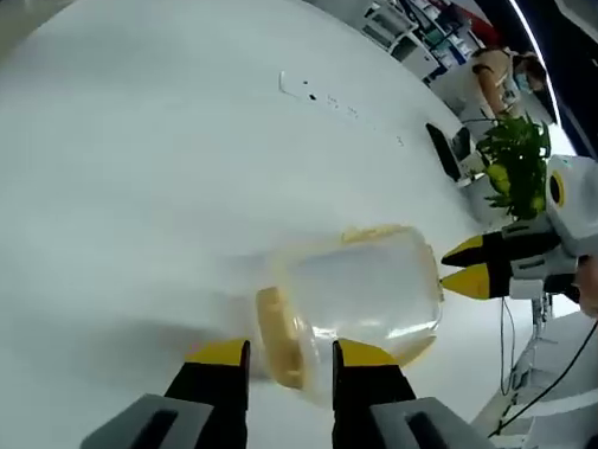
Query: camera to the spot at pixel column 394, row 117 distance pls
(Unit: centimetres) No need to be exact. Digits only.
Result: 49
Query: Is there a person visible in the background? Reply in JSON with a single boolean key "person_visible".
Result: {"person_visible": true}
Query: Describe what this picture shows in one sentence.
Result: A wrist camera looks down past two yellow-tipped gripper fingers at a clear plastic container with yellowish pieces around its edges on a white table, with a second yellow-tipped gripper reaching in from the right.
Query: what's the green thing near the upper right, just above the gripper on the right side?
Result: It's a leafy green plant.
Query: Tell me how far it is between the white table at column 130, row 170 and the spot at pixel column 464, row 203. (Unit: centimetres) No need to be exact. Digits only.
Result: 70
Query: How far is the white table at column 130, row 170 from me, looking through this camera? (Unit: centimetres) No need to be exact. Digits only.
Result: 18
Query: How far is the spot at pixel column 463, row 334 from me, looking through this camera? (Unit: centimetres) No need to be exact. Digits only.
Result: 36
